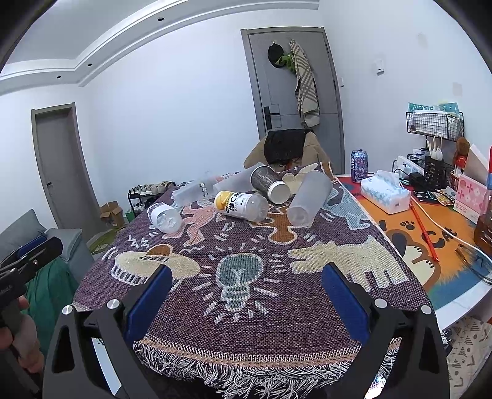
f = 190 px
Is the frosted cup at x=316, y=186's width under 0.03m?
No.

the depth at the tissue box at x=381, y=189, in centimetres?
40.0cm.

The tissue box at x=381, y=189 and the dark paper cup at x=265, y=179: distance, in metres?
0.329m.

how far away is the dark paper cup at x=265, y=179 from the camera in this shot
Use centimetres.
53.3cm.

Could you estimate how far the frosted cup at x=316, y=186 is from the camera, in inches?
16.9in.

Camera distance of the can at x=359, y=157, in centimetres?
54.7cm.

